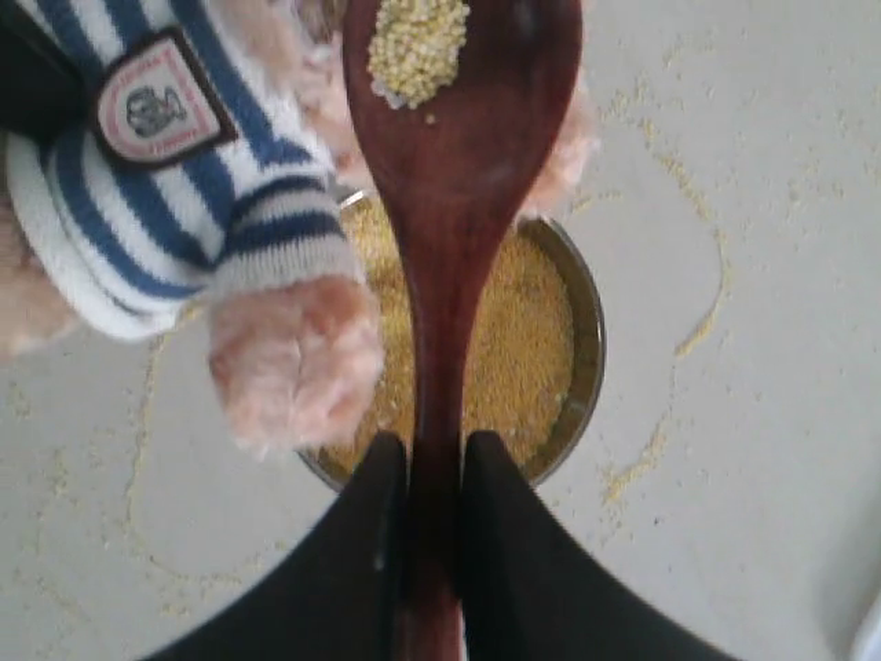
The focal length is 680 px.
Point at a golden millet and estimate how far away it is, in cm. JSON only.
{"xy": [417, 42], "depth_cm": 10.3}
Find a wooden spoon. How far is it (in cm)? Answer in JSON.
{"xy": [457, 161], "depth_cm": 10.4}
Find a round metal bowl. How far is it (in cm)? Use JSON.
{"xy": [552, 240], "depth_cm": 28.2}
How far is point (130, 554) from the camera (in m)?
0.330
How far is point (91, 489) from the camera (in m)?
0.330
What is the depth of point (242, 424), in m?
0.182
